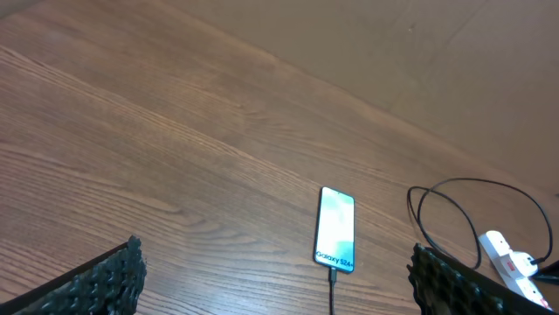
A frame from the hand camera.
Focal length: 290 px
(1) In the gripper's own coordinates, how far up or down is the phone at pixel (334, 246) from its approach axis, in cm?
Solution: Move 28.8 centimeters down.
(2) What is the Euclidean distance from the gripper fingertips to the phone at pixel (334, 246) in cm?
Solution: About 43.5 centimeters from the phone at pixel (334, 246).
